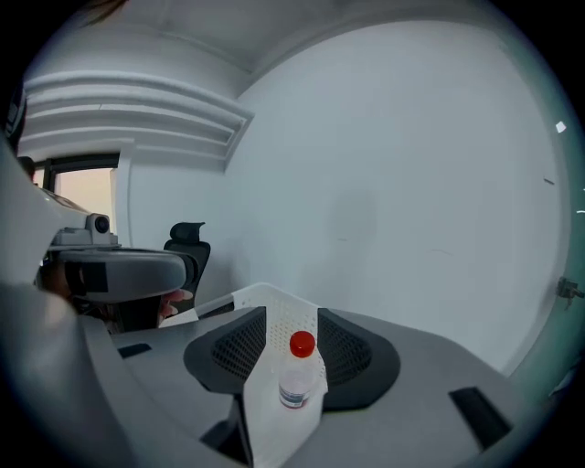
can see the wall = yes
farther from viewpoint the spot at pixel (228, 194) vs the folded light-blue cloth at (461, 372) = no folded light-blue cloth in view
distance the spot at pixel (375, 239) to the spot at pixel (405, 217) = 15.5 centimeters
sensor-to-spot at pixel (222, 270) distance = 147.5 centimeters
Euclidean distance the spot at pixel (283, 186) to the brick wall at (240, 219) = brick wall not found
